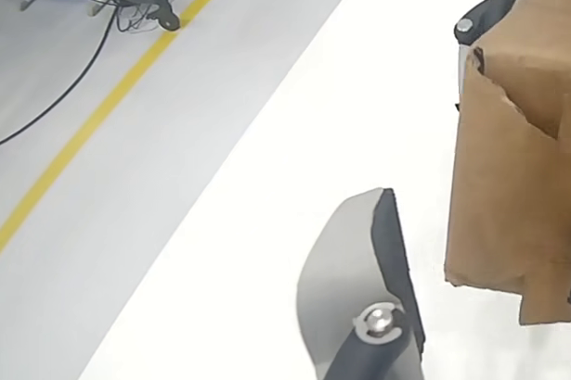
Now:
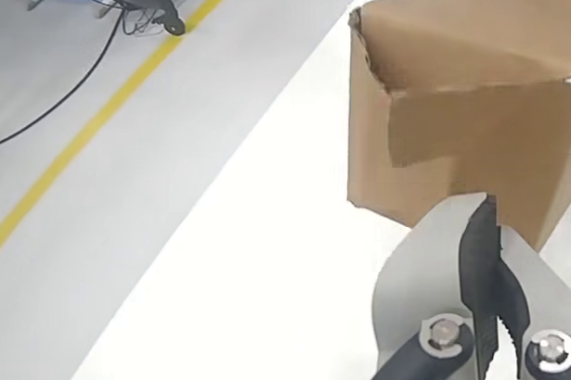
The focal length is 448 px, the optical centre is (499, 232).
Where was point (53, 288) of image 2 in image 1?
[57, 290]
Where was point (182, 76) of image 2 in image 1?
[179, 72]
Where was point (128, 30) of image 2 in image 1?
[122, 26]
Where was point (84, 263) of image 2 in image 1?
[88, 264]
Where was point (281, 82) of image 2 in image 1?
[279, 76]
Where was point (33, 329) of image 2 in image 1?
[39, 331]
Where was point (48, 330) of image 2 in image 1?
[54, 332]
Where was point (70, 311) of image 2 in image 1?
[75, 313]
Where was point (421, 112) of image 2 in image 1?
moved
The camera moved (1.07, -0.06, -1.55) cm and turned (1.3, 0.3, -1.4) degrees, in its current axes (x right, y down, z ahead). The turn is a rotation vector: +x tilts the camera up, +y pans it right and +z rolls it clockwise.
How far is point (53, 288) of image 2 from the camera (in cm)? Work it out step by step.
In image 1: (57, 290)
Lens distortion: too large to triangulate
Depth by eye ~ 122.9 cm
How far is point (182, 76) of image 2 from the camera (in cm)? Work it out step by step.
In image 1: (179, 72)
Lens distortion: too large to triangulate
Depth by eye ~ 160.8 cm
